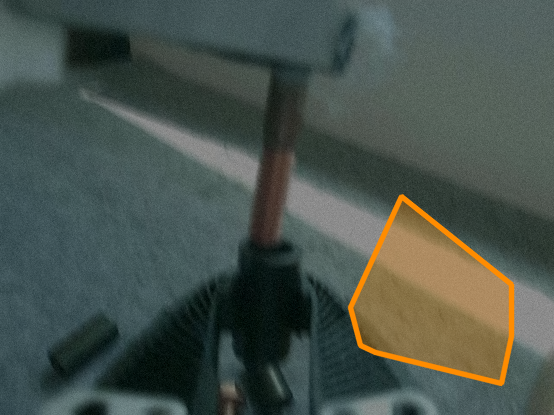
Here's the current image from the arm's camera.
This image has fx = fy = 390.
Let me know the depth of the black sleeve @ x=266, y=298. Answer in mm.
116 mm.

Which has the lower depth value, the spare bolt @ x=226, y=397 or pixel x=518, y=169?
The spare bolt @ x=226, y=397.

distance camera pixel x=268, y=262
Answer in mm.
113 mm.

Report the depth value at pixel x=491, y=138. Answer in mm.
418 mm.

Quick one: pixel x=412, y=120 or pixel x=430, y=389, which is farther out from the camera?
Pixel x=412, y=120.

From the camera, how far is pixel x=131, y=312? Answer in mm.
256 mm.

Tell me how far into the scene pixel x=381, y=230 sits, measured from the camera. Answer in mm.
360 mm.

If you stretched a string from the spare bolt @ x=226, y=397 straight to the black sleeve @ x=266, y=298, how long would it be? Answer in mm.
114 mm.

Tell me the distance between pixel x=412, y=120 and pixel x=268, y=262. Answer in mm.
397 mm.

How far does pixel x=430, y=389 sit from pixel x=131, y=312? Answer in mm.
193 mm.

